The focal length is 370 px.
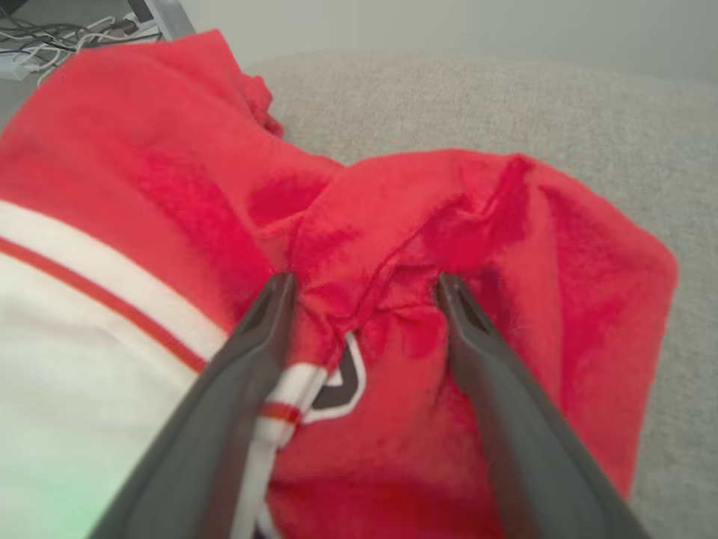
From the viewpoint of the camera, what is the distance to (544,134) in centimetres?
18.0

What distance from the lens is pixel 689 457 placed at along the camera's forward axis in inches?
3.93

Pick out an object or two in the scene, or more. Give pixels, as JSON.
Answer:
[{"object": "power strip", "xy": [4, 66]}, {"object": "garment", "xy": [144, 171]}]

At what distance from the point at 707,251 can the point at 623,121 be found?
3.41 inches

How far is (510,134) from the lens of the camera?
177 mm

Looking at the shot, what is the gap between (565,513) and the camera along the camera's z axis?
5.1 cm

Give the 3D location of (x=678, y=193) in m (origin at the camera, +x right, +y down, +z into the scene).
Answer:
(0.142, -0.034, 0.151)

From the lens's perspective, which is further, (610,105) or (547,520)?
(610,105)

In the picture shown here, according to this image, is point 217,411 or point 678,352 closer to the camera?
point 217,411

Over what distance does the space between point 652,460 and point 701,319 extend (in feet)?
0.178

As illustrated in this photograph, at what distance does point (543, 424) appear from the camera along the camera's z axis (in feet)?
0.204

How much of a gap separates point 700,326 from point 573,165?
0.285 feet

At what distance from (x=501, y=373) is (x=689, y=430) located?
82mm

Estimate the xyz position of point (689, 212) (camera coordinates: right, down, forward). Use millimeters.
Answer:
(140, -24, 144)

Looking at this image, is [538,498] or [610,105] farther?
[610,105]

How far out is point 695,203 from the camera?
14.7 cm

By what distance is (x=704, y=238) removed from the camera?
0.136m

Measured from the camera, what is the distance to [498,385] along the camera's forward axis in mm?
71
